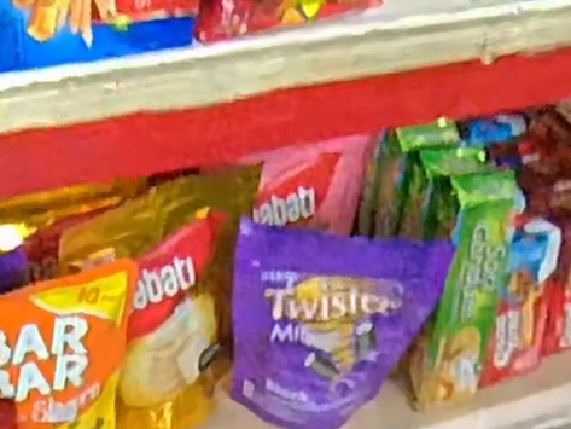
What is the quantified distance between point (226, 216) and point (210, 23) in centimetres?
27.7

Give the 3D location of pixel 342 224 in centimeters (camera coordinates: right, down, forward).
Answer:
(4.9, 0.8, 84.2)

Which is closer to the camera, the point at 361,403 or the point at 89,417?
the point at 89,417

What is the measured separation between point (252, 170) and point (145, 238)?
103 mm

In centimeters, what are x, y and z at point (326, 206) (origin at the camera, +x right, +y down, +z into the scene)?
(3.4, -0.8, 81.8)

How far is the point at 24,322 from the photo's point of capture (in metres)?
0.595

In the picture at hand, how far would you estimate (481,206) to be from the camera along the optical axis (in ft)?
2.427

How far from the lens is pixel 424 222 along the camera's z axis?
78.4 centimetres

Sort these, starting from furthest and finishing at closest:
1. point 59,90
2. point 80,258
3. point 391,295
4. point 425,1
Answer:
point 391,295, point 80,258, point 425,1, point 59,90

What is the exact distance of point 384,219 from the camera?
82.9cm

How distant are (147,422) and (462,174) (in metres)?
0.323

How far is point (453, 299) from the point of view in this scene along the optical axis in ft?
2.566

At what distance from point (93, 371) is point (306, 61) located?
294 millimetres

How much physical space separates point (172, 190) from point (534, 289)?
0.349 m

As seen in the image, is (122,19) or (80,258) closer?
(122,19)

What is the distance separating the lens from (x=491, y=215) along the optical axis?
0.747 meters

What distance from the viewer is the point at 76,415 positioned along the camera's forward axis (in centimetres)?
65.1

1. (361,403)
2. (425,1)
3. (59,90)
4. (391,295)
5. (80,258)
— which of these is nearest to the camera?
(59,90)

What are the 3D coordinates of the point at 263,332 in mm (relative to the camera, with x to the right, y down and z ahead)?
(-18, 93, 734)

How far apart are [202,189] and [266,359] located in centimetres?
15.5

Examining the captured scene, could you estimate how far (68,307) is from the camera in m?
0.605

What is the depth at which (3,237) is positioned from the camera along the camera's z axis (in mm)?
734
